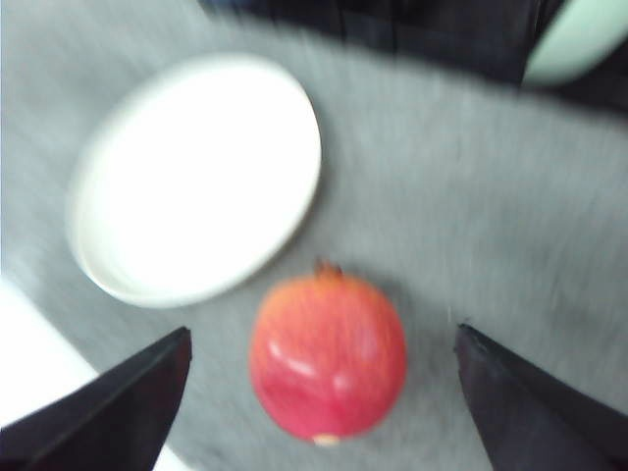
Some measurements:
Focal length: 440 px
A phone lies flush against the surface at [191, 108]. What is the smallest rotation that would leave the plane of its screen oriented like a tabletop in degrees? 37
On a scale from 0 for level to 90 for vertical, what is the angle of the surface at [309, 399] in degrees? 32
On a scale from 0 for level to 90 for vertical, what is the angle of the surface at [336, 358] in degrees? 24
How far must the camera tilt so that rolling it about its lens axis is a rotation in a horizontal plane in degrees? 31
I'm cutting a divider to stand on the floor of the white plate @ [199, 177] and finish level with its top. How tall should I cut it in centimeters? 2.0
